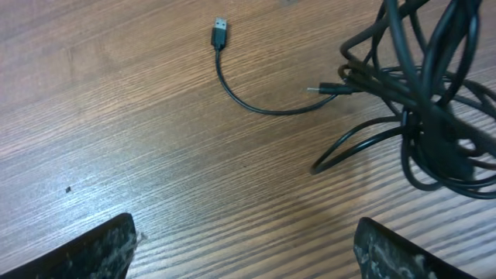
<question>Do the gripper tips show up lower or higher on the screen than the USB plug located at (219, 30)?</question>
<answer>Lower</answer>
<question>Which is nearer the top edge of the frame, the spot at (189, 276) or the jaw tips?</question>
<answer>The jaw tips</answer>
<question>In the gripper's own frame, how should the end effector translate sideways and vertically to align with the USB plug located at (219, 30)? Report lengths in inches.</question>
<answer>1.1 in to the left, 2.4 in up</answer>
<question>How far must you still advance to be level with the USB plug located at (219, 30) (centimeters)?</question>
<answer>Roughly 20.3 cm</answer>
